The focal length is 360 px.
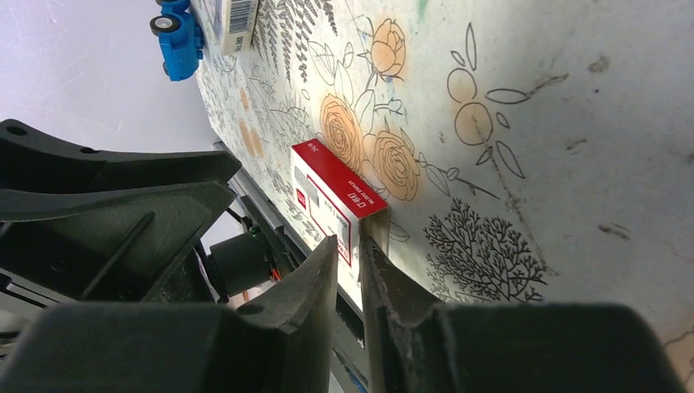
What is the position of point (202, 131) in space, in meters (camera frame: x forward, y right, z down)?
(0.620, -0.260, -0.122)

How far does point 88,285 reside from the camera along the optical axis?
0.160 m

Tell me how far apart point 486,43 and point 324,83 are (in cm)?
9.0

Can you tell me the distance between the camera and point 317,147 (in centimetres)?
17.9

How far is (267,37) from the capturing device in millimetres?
200

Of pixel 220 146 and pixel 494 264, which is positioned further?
pixel 220 146

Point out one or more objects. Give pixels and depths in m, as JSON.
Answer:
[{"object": "blue toy car", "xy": [177, 29], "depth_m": 0.337}]

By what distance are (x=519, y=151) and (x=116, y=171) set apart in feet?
0.634

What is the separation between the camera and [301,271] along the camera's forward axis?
102mm

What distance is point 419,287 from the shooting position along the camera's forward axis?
9.0 cm

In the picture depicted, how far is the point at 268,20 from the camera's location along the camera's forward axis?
0.616 feet

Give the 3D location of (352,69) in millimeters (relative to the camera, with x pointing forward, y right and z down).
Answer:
(132, 1, -49)

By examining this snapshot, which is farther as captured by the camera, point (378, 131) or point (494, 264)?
point (378, 131)

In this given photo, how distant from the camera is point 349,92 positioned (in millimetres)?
140

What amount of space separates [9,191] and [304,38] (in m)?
0.140

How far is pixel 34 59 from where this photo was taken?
474mm

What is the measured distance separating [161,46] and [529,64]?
1.172 ft

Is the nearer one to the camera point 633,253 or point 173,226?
point 633,253
